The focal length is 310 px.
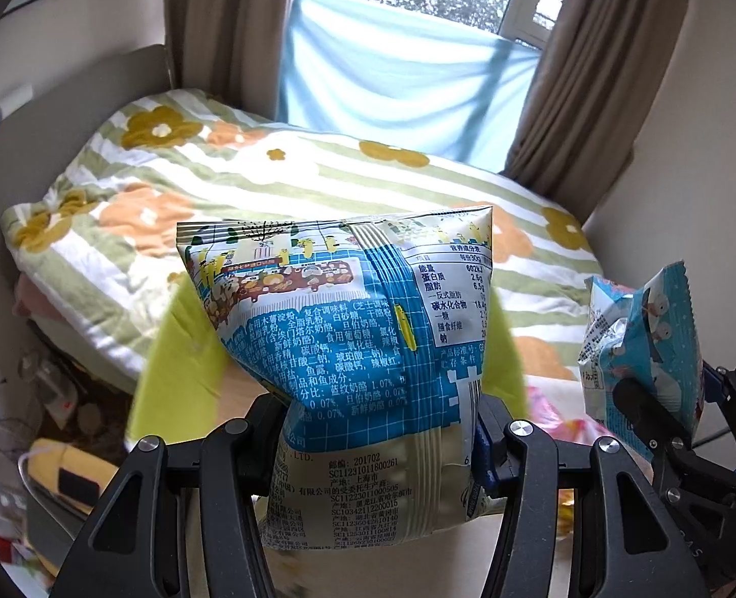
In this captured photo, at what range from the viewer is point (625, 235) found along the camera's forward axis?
933 millimetres

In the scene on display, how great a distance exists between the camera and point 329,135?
1048mm

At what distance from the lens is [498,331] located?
0.295 m

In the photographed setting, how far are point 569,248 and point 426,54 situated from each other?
971mm

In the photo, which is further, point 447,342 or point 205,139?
point 205,139

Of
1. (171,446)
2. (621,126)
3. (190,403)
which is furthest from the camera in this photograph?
(621,126)

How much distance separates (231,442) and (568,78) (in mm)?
1381

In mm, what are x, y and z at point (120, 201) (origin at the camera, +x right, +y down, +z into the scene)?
(-638, -241, 585)

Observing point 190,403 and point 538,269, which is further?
point 538,269

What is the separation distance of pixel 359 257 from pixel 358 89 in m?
1.408

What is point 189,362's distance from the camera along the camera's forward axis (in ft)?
0.832

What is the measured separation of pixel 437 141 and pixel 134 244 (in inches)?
50.73

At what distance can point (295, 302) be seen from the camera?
3.03 inches

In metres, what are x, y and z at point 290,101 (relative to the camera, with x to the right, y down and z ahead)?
(-0.371, -0.918, 1.226)

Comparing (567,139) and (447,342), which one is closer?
(447,342)

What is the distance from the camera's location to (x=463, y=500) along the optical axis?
7.7 centimetres

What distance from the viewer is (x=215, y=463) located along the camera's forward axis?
0.209 ft

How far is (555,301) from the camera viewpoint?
77.9 cm

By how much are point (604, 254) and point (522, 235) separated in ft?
1.745

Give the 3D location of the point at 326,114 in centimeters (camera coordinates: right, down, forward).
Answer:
(-19.8, -85.1, 126.1)

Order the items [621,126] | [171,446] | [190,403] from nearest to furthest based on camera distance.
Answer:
[171,446]
[190,403]
[621,126]

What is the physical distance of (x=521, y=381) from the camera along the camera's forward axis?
254mm

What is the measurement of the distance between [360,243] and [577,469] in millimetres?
89
